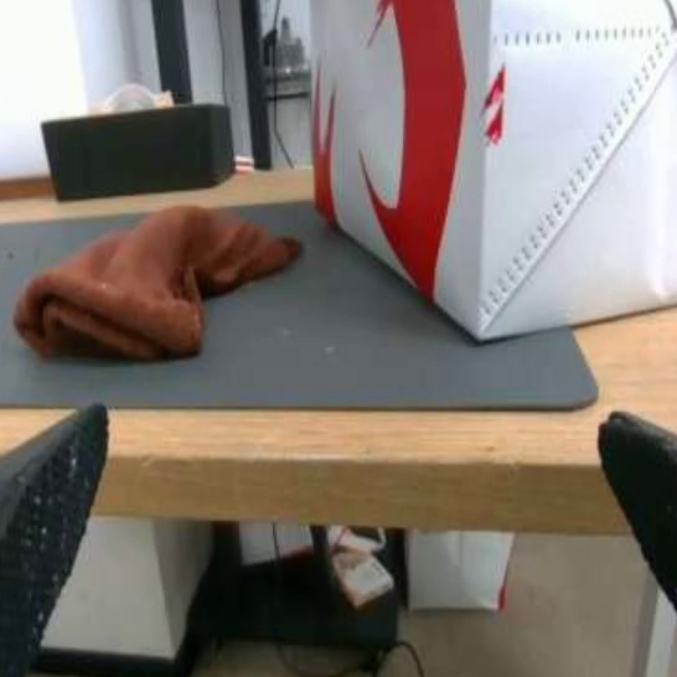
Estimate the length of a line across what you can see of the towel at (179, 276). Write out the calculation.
Physical size ≈ 16.1 cm
Opposite edges: (45, 356), (262, 228)
Apparent size = √((262 − 45)² + (356 − 228)²) = 252 px
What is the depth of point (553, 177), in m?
0.273
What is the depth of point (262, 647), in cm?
126.3
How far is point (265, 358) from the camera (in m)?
0.297
